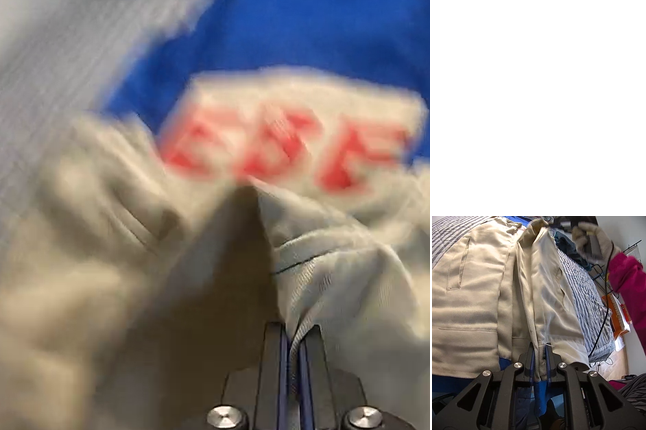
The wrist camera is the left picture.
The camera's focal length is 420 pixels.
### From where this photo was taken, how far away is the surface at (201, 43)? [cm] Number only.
31.9

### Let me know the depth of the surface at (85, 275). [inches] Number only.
8.8

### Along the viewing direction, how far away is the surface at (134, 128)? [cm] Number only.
26.6

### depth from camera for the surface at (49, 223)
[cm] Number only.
24.9

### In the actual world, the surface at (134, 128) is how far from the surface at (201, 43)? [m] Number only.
0.105

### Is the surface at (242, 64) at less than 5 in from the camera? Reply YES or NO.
NO

